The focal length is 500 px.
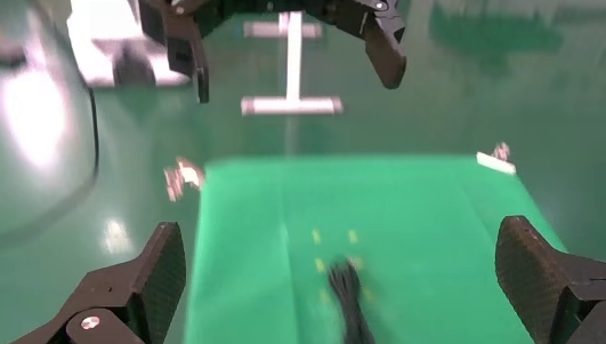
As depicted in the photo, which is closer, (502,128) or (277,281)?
(277,281)

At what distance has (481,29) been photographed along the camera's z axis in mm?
1549

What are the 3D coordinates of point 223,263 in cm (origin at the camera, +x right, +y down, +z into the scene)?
(-11.4, 13.1, 70.6)

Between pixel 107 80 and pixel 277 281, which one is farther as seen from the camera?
pixel 107 80

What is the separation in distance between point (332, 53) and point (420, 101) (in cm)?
30.2

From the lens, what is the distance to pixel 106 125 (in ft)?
3.287

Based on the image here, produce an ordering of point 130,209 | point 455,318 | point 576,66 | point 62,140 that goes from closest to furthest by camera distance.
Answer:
1. point 455,318
2. point 130,209
3. point 62,140
4. point 576,66

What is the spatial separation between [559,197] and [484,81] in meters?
0.449

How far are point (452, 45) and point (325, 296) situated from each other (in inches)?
40.08

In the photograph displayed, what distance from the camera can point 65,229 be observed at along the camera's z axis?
0.770m

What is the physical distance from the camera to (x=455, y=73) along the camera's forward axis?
51.03 inches

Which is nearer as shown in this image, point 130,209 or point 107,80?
point 130,209

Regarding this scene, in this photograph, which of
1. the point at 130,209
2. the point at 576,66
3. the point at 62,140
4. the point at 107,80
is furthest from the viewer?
the point at 576,66

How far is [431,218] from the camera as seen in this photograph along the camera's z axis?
794 mm

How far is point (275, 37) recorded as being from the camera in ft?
4.533

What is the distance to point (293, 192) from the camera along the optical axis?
0.832m

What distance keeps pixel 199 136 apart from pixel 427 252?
19.81 inches

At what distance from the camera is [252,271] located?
696 mm

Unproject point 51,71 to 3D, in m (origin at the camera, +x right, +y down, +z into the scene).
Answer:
(-0.572, -0.228, 1.154)

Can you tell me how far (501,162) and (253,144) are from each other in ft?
1.570

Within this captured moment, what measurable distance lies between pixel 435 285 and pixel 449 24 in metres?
1.090

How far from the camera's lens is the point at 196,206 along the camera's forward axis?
2.716ft

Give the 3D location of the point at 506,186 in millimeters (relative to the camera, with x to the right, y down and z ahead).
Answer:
(359, 27, 875)
